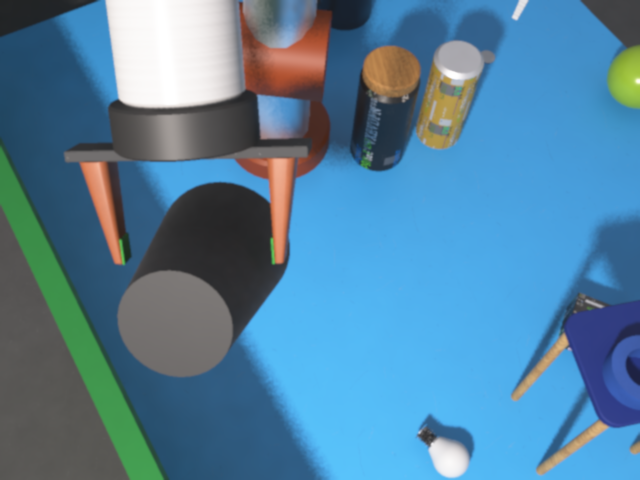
From the viewpoint of this photo, the bulb at column 445, row 453 is 726 mm away.
In this photo, of the can at column 448, row 93 and the cup at column 200, row 279, the one closer to the camera is the cup.
The jar at column 384, row 107 sits 801 mm from the camera.
